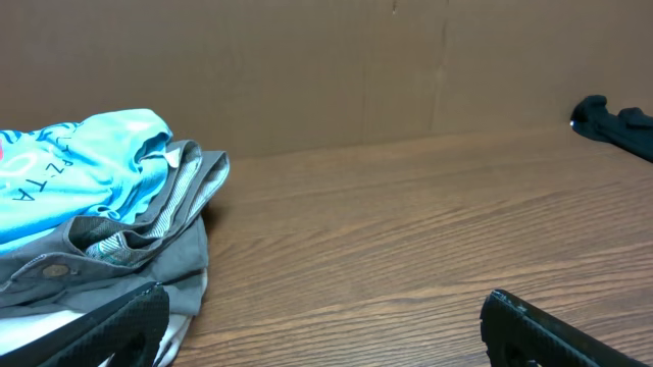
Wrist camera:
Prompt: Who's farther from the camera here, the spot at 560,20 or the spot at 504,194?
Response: The spot at 560,20.

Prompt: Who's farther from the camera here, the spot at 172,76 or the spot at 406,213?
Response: The spot at 172,76.

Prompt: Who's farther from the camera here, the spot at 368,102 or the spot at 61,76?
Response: The spot at 368,102.

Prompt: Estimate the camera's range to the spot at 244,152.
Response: 23.8 inches.

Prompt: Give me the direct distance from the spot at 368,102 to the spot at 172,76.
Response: 13.0 inches.

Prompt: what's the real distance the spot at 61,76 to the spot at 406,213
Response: 20.7 inches.

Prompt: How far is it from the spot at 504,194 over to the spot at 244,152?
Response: 17.0 inches.

